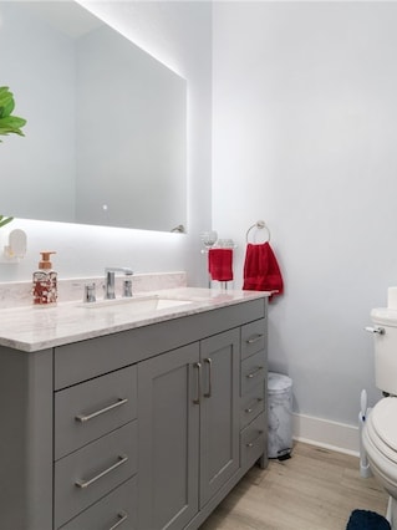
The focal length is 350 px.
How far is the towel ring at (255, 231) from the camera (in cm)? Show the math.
Edge pixels: (245, 232), (271, 232)
Actual size ≈ 15.5 cm
Size in the image = 271 − 245 = 26 px
Distance = focal length × actual size / size in the image = 350 × 15.5 / 26 = 208.7 cm
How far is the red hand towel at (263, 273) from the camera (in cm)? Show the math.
Edge pixels: (269, 242), (269, 297)
Actual size ≈ 32.2 cm
Size in the image = 297 − 242 = 55 px
Distance = focal length × actual size / size in the image = 350 × 32.2 / 55 = 204.9 cm
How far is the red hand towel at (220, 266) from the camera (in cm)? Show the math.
Edge pixels: (220, 247), (220, 282)
Actual size ≈ 20.0 cm
Size in the image = 282 − 247 = 35 px
Distance = focal length × actual size / size in the image = 350 × 20.0 / 35 = 200.0 cm
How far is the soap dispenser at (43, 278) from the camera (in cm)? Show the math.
Edge pixels: (44, 251), (45, 304)
Actual size ≈ 19.8 cm
Size in the image = √((45 − 44)² + (304 − 251)²) = 53 px
Distance = focal length × actual size / size in the image = 350 × 19.8 / 53 = 130.8 cm
